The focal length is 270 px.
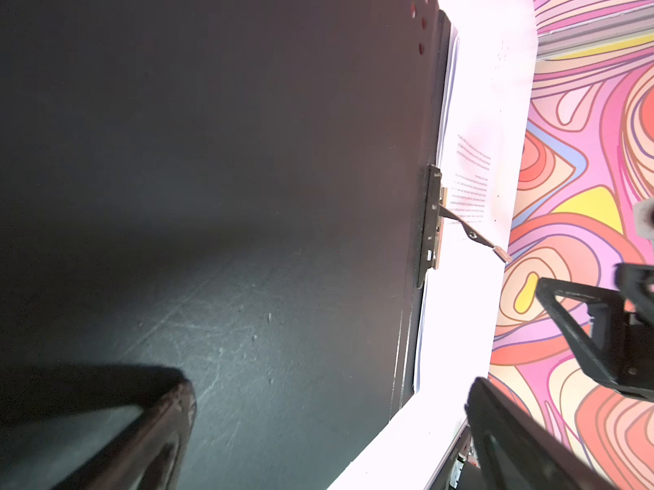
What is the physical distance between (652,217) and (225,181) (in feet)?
1.071

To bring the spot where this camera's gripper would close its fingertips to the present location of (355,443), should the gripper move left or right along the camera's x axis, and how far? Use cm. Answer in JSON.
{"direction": "right", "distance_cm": 2.0}

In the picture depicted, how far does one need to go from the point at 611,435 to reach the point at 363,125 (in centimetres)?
76.9

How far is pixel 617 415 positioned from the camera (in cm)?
52.9

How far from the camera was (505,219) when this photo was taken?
0.528 metres

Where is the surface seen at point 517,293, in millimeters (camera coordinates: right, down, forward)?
(444, 106, 639)

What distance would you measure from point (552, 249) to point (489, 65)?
45.3 cm

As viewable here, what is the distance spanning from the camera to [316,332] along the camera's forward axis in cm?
14.9

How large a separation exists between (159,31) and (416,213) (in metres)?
0.192

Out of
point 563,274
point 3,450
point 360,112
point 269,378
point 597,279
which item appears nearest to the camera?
point 3,450

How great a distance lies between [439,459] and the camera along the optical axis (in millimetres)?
376

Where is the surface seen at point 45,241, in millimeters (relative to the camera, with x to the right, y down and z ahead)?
(-69, -1, 67)

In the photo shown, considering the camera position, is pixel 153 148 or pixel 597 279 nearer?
pixel 153 148

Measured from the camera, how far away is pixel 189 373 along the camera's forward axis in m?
0.099

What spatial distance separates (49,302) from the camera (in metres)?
0.069

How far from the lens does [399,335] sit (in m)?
0.229

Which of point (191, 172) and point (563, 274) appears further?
point (563, 274)

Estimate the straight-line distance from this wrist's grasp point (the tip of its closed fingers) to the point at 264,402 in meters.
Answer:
0.047

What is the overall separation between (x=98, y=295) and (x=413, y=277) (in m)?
0.211

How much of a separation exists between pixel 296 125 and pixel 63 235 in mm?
86

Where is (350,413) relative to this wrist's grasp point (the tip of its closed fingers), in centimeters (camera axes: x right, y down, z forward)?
(1.6, 5.6, 9.1)

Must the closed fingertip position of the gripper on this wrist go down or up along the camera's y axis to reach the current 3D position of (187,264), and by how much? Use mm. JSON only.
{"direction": "up", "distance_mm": 43}

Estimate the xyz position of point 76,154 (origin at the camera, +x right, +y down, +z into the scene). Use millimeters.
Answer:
(-63, -21, 69)

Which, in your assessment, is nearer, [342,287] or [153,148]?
[153,148]

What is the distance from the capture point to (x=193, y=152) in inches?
3.51

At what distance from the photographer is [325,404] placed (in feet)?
0.533

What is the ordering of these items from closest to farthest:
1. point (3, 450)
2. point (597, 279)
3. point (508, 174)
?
point (3, 450), point (508, 174), point (597, 279)
